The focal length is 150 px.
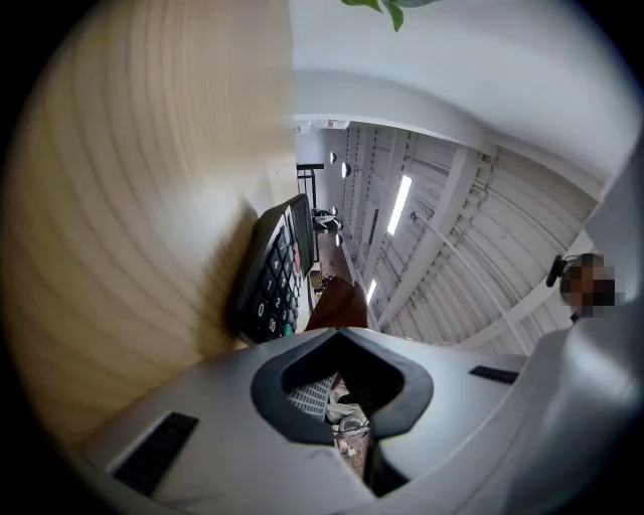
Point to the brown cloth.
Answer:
[339,303]

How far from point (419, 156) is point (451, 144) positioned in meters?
0.858

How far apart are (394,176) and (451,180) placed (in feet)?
6.488

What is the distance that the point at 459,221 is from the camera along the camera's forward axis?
2005 millimetres

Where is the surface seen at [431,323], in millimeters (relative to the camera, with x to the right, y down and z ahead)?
(2104, 1530, 2781)

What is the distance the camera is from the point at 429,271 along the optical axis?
9.348 ft

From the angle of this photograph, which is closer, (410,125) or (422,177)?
(410,125)

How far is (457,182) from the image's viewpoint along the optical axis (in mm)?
1600

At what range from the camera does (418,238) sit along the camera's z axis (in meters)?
3.045

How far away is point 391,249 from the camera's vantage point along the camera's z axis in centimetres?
417.0

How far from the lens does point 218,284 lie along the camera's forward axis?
6.6cm

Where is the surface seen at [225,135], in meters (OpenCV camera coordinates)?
(-0.064, -0.070, 0.066)

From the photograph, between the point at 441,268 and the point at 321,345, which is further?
the point at 441,268

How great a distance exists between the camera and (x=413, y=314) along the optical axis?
11.166 ft

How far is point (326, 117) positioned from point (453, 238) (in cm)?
254.1

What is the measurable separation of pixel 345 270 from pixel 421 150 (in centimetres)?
400.5

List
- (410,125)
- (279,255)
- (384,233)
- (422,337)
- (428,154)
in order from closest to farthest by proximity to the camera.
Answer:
1. (279,255)
2. (410,125)
3. (428,154)
4. (422,337)
5. (384,233)

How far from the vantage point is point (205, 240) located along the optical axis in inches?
2.28

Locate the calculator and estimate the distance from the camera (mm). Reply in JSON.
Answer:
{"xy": [273, 277], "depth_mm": 114}
